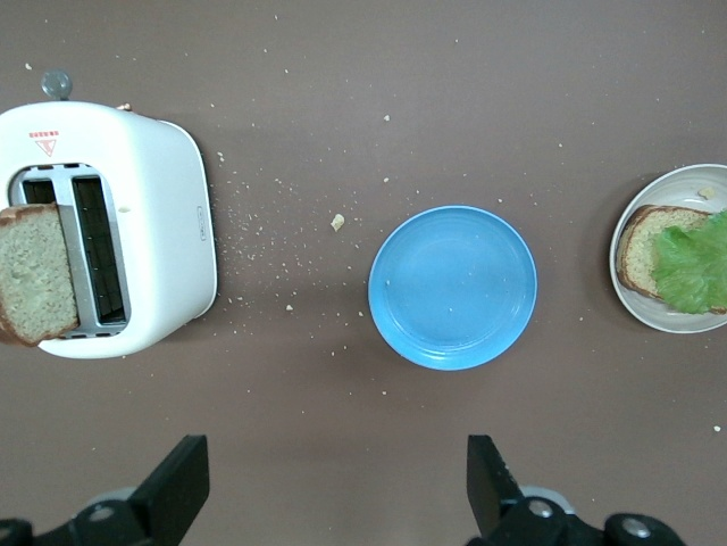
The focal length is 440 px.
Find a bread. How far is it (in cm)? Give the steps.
Pixel: (39, 312)
Endpoints: (39, 205), (39, 342)
Span in the image = 342 - 205 = 137 px
Real span ≈ 11.0 cm
Distance = focal length × real span / span in the image = 440 × 11.0 / 137 = 35.3 cm
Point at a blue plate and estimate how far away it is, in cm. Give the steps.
Pixel: (452, 281)
Endpoints: (393, 348), (511, 229)
Span in the image = √((511 - 393)² + (348 - 229)²) = 168 px
Real span ≈ 19.6 cm
Distance = focal length × real span / span in the image = 440 × 19.6 / 168 = 51.3 cm
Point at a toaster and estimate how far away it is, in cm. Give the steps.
Pixel: (122, 173)
Endpoints: (93, 103), (121, 354)
Span in the image = √((121 - 93)² + (354 - 103)²) = 253 px
Real span ≈ 21.3 cm
Distance = focal length × real span / span in the image = 440 × 21.3 / 253 = 37.0 cm
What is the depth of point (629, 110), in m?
0.497
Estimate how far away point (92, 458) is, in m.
0.589
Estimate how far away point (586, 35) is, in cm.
48.2
